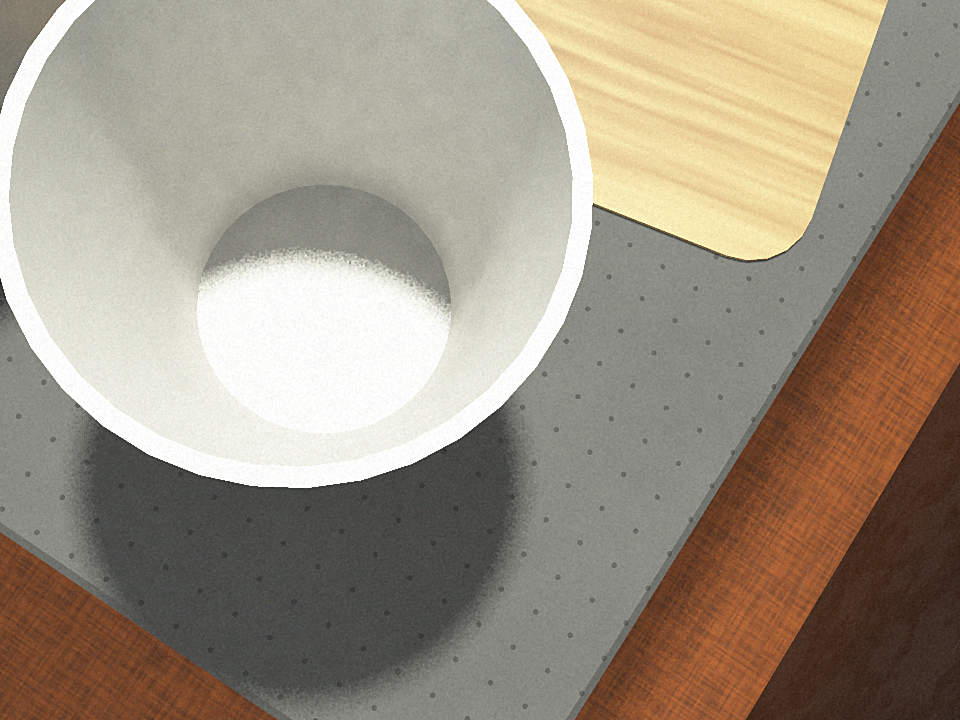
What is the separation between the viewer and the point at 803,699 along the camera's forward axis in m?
1.053

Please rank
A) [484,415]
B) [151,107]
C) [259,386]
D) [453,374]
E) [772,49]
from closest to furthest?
[484,415], [151,107], [453,374], [259,386], [772,49]

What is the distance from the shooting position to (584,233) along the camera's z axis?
0.628 feet

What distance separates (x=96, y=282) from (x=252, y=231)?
70mm

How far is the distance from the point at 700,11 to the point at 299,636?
0.556ft

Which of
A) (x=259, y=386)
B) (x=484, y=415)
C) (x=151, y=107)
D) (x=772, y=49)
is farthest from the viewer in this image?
(x=772, y=49)

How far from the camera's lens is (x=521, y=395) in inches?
11.37

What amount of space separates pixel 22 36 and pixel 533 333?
0.420 feet

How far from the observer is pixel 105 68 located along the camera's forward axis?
205 mm

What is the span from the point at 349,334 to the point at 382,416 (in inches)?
0.77

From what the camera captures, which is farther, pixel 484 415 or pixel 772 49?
pixel 772 49

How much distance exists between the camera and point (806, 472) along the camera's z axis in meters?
1.187

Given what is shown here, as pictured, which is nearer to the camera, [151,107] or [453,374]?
[151,107]

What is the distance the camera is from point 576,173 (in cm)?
19.3

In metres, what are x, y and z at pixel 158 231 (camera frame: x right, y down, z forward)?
(-0.063, -0.025, 0.252)

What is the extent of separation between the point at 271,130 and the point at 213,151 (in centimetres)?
1.3

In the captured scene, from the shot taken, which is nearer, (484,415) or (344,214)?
(484,415)

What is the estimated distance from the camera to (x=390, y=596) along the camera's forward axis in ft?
0.920

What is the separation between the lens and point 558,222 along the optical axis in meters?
0.199

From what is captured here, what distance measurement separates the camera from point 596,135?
29.7 cm

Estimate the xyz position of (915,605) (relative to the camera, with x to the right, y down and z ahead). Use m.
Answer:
(0.324, 0.182, 0.962)

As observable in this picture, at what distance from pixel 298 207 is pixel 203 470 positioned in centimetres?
11.6

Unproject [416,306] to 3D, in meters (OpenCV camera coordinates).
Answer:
(-0.014, -0.012, 0.286)
